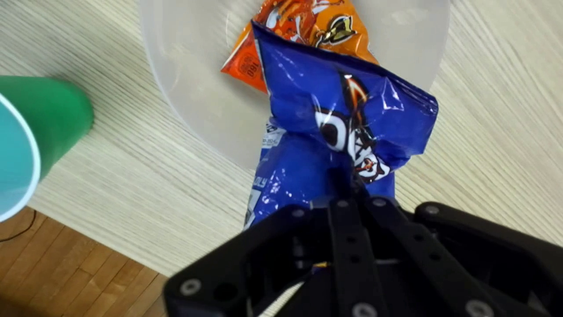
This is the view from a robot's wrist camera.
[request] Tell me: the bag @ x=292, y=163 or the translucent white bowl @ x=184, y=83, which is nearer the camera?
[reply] The bag.
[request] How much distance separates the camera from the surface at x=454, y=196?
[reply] ~14.5 inches.
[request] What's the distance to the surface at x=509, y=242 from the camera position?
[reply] ~3.9 inches.
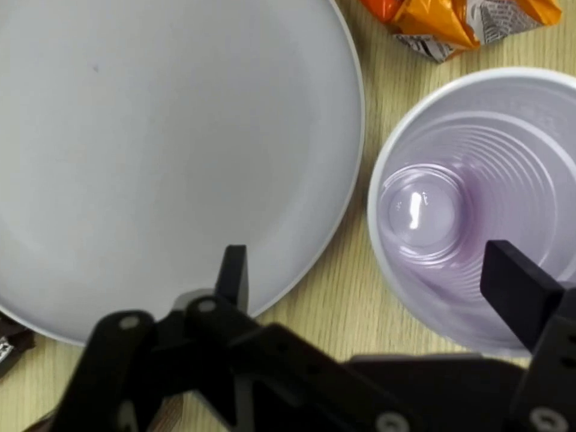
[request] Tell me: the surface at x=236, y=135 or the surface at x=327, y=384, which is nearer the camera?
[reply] The surface at x=327, y=384.
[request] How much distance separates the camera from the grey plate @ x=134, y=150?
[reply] ~10.3 inches.
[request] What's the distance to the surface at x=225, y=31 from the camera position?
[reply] ~10.2 inches.
